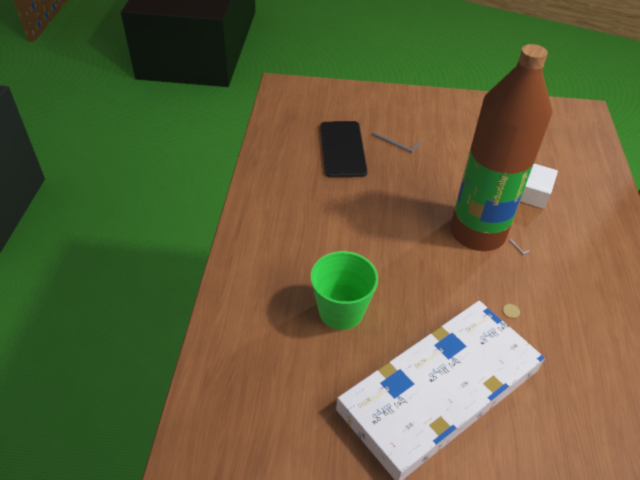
The estimated depth of the phone @ (343, 149) from the camera is 108.4 cm.
Out of the cup @ (343, 286) and the box @ (437, 388), the one further from the camera is the cup.
The scene depth at the spot at (227, 137) is 258.4 cm.
From the spot at (514, 266) to the bottle @ (502, 153) it is 19.8 cm.
Measured from the camera, the bottle @ (502, 153) is 80.7 cm away.
